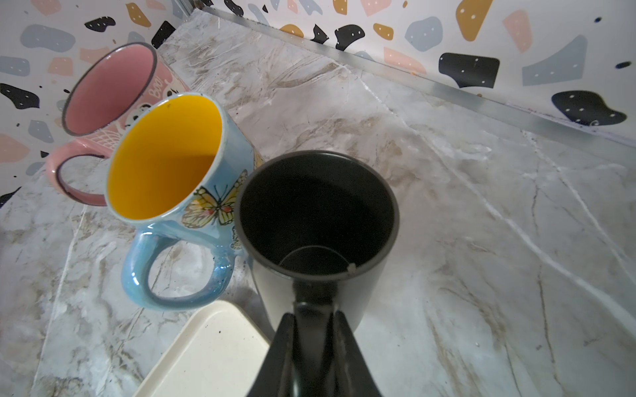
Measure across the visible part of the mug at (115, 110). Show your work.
True size: about 12.5 cm
Edge pixels: (58, 189), (157, 53)
Size in the image = sqrt((157 - 58)^2 + (189 - 53)^2) = 168 px
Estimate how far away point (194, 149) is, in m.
0.179
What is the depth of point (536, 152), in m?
0.191
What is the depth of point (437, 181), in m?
0.202
